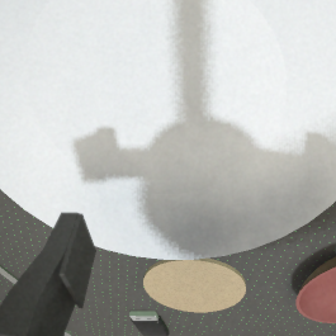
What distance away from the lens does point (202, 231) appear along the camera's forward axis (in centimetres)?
26.2

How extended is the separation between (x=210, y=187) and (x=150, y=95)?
0.077 meters

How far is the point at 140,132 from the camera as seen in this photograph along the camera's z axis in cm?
22.4

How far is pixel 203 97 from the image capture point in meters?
0.202

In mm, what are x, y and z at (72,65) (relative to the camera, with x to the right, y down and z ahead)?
(-55, -57, 199)

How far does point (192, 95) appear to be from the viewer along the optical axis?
0.202 m

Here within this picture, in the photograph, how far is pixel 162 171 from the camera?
0.794ft

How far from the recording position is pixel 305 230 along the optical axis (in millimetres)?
268

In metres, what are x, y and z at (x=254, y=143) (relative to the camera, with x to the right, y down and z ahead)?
(0.052, -0.015, 0.218)

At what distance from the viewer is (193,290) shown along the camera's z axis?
33.6 centimetres

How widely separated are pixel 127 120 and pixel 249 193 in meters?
0.091

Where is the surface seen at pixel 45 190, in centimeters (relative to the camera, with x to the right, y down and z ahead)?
(-8.9, 1.6, 25.7)

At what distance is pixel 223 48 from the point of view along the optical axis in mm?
181

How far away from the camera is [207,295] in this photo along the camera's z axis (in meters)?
0.340
